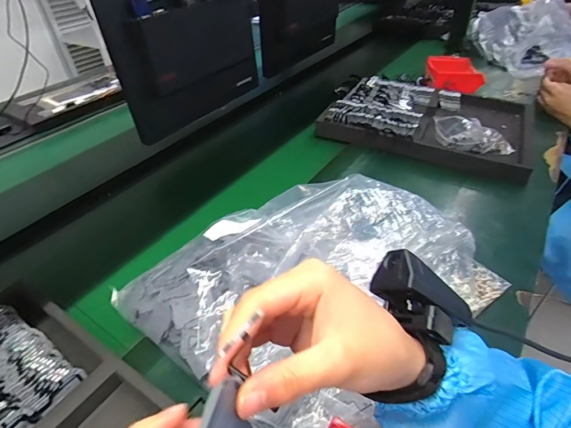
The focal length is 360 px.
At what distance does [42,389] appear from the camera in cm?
36.5

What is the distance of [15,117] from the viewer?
91.9 cm

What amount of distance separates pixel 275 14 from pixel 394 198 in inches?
29.99

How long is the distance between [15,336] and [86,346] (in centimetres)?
8.9

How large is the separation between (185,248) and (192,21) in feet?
1.55

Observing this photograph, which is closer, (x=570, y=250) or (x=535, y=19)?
(x=570, y=250)

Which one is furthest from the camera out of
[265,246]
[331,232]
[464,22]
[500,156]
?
[464,22]

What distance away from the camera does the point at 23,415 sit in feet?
1.12

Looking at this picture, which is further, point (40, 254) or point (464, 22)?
point (464, 22)

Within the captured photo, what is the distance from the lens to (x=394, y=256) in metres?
0.23

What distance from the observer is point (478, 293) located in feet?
1.58

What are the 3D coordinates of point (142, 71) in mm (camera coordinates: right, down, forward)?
(-258, -257, 650)

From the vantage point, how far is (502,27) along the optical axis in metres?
1.15

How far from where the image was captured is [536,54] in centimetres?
124.9

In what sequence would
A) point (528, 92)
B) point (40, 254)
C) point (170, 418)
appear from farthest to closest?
point (528, 92) → point (40, 254) → point (170, 418)

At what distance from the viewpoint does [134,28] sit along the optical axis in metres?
0.60

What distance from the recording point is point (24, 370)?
0.38 metres

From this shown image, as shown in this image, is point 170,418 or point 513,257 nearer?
point 170,418

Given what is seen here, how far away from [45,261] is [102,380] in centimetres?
60.5

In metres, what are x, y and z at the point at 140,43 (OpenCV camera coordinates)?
(-0.249, -0.294, 0.619)

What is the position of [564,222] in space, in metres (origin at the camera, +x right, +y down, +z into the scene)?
(0.673, 0.020, 0.864)

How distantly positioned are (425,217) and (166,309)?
0.31m
